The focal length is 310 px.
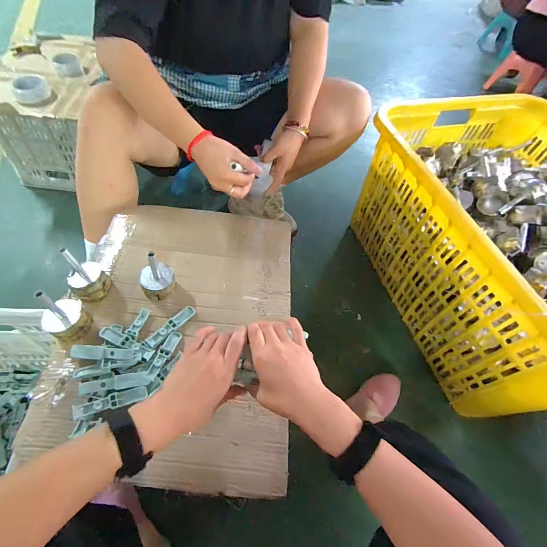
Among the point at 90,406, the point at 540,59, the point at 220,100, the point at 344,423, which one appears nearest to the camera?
the point at 344,423

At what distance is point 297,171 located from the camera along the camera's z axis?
3.147ft

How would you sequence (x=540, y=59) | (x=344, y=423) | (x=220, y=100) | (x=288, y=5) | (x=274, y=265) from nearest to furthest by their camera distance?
(x=344, y=423), (x=274, y=265), (x=288, y=5), (x=220, y=100), (x=540, y=59)

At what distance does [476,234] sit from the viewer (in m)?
0.64

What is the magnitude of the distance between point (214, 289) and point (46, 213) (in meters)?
0.84

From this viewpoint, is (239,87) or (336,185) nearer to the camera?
(239,87)

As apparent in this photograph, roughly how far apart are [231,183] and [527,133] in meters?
1.03

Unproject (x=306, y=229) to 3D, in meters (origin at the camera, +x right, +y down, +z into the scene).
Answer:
(0.132, -0.182, 1.318)

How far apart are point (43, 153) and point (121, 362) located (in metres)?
0.95

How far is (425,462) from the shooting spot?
50.2cm

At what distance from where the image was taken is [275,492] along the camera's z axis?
1.407 ft

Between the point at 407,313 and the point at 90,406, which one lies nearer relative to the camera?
the point at 90,406

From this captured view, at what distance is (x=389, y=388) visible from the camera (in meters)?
0.79

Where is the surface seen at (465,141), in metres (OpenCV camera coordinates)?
(0.647, -0.447, 1.119)

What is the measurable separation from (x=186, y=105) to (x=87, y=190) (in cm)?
33.4

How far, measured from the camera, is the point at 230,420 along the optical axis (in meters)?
0.46

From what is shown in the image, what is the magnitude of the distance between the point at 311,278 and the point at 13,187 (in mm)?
1158

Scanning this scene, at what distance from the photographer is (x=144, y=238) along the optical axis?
0.64m

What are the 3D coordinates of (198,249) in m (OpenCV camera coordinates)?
(-0.162, -0.051, 0.656)

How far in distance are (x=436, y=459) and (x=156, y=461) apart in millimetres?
424

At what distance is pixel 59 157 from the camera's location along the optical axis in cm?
101.2

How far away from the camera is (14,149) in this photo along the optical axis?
3.312 ft

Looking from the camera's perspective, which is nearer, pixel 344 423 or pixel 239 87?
pixel 344 423
